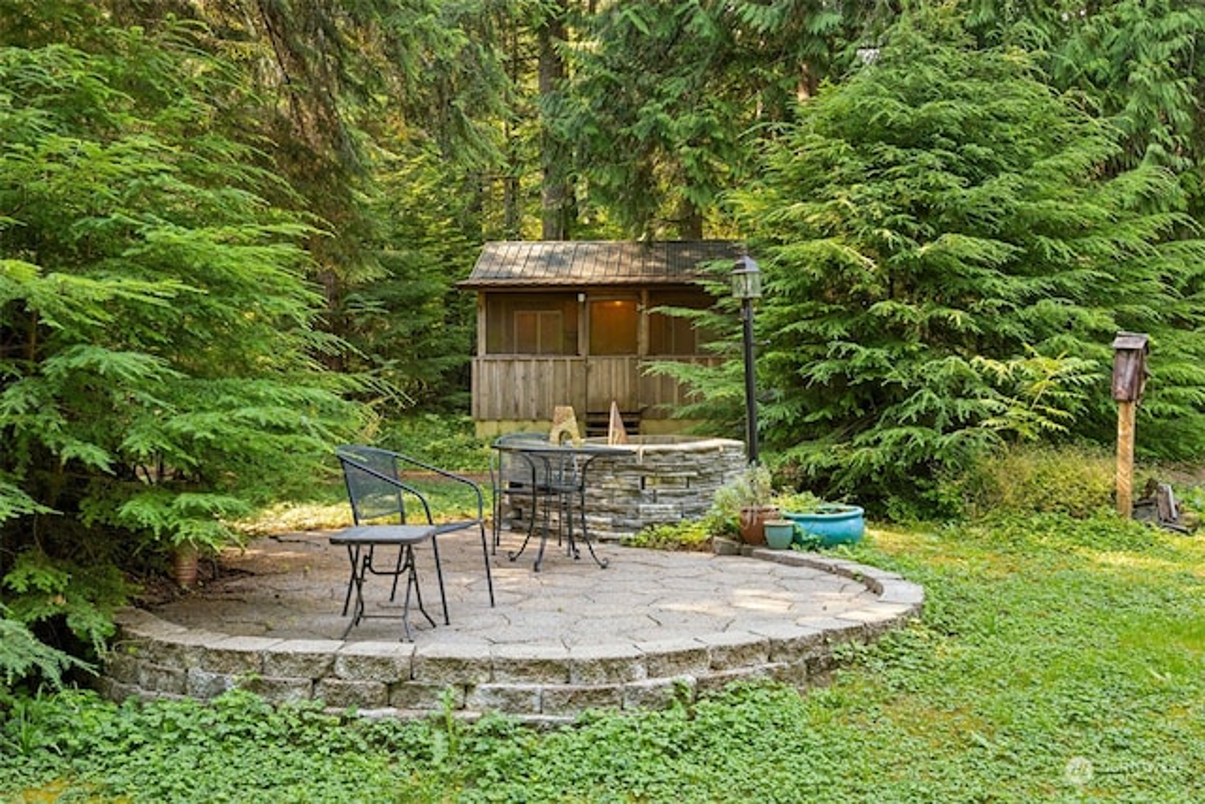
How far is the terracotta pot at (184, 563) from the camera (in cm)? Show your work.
Endpoints: (187, 544), (183, 589)
Physical span ≈ 23.6 cm
Apparent span = √((187 - 183)² + (589 - 544)²) = 45 px
Focal length ≈ 970 px
Depth = focal length · physical span / apparent span = 970 · 23.6 / 45 = 508.7 cm
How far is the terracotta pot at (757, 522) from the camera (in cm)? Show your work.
Endpoints: (759, 504), (759, 546)
Physical span ≈ 27.9 cm
Apparent span = 546 - 504 = 42 px
Depth = focal length · physical span / apparent span = 970 · 27.9 / 42 = 644.4 cm
